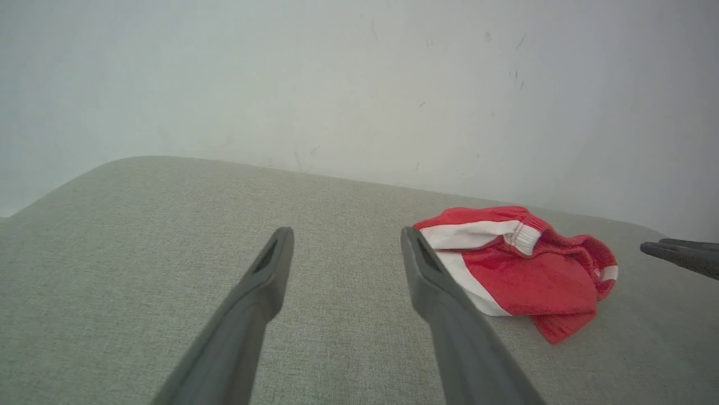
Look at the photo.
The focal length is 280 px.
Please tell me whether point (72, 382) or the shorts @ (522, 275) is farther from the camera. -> the shorts @ (522, 275)
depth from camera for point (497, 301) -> 23.7 cm
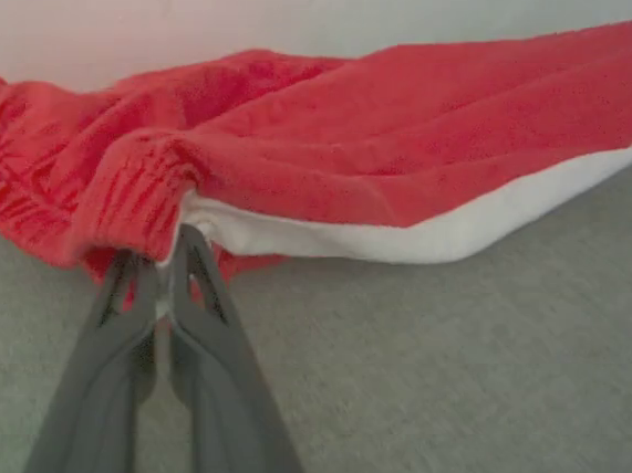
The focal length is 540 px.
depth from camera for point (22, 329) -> 13.6 cm
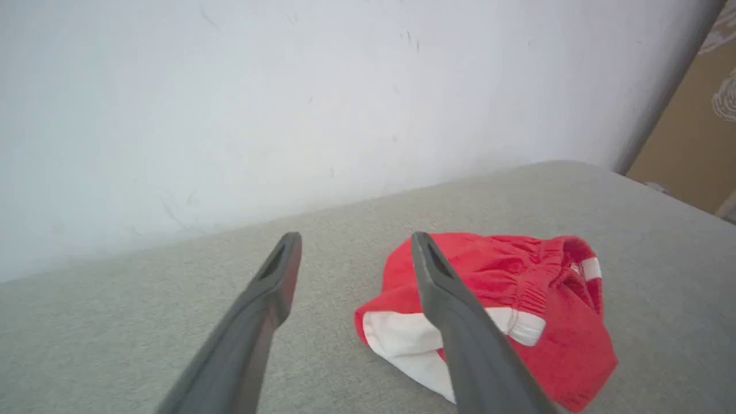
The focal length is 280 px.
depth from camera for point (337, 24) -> 39.0 cm
